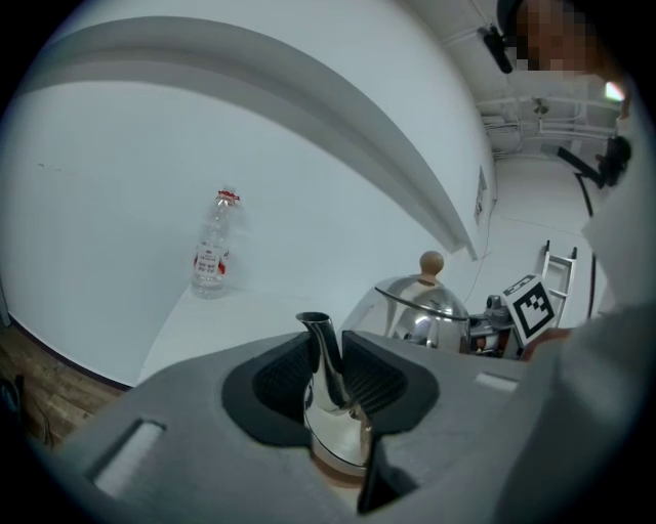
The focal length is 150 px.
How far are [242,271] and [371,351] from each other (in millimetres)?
442

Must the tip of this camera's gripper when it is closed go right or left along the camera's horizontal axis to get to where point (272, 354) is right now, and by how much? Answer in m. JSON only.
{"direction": "left", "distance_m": 0.035}

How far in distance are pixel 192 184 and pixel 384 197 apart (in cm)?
63.8

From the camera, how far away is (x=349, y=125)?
41.1 centimetres

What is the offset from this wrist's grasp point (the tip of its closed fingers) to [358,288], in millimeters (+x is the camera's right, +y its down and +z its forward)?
(123, 61, 549)

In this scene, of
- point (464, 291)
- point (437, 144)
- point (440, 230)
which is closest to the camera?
point (437, 144)

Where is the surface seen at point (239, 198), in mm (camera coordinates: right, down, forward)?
(-233, -169, 358)

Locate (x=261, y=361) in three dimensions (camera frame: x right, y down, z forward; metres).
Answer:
(-0.030, 0.046, 0.060)

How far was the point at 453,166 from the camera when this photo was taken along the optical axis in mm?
548

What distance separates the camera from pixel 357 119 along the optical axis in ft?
1.232

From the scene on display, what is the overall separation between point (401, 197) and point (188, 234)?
780 millimetres

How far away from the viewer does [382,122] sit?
35.3 centimetres

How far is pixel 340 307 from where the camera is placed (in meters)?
0.628

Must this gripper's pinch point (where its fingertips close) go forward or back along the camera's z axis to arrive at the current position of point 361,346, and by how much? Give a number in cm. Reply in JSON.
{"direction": "back", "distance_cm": 3.2}

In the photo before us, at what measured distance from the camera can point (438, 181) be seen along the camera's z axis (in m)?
0.515

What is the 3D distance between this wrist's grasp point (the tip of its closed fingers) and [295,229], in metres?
0.393

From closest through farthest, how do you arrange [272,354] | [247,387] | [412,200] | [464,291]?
[247,387] < [272,354] < [412,200] < [464,291]

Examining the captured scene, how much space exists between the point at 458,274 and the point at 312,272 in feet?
4.609

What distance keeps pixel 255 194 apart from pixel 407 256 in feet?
2.420

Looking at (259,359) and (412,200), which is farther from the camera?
(412,200)

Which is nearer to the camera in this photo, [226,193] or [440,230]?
[226,193]

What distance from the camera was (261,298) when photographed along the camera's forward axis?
1.511ft

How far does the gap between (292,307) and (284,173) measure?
0.412 metres

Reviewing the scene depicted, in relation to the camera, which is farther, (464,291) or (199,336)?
(464,291)

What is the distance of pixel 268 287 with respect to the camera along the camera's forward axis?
47.2cm

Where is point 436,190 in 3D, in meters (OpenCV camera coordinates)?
(0.490, -0.324, 0.583)

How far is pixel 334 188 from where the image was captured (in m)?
0.470
